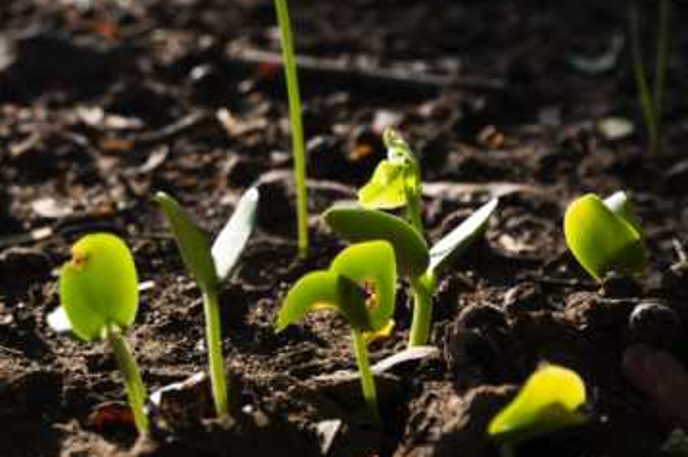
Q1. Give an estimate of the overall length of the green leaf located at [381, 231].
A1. approx. 2.6 centimeters

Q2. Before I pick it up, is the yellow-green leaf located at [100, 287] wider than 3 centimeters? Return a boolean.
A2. false

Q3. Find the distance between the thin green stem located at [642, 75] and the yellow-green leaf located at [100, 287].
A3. approx. 27.5 centimeters

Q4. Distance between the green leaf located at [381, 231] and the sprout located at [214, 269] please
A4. approx. 4.6 centimeters

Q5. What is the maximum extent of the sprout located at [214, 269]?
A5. approx. 5.0 centimeters

